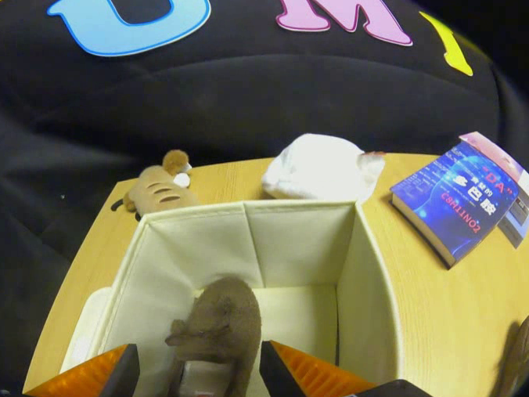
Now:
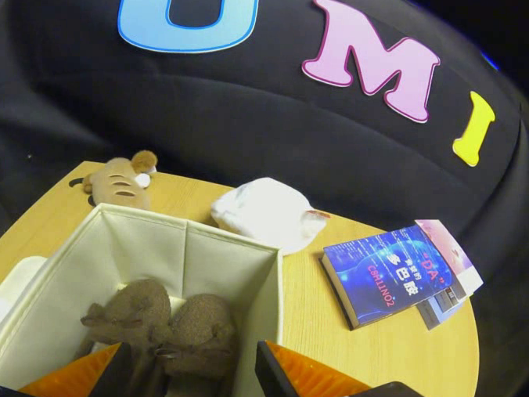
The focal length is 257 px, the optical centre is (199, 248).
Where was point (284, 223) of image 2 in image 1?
[343, 174]
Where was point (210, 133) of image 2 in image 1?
[227, 113]
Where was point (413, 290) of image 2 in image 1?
[491, 208]
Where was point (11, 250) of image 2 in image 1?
[77, 289]
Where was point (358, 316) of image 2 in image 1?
[452, 252]
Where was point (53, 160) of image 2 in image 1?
[87, 191]
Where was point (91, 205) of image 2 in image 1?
[137, 221]
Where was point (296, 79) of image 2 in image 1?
[281, 35]
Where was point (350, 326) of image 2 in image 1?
[446, 264]
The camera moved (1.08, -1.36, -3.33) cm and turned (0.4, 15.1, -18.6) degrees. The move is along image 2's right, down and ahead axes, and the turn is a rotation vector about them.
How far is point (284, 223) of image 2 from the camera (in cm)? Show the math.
In image 1: (343, 174)
Lens distortion: too large to triangulate
Depth ≈ 35.4 cm
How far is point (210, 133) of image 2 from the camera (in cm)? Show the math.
In image 1: (227, 113)
Lens distortion: too large to triangulate
Depth ≈ 51.9 cm
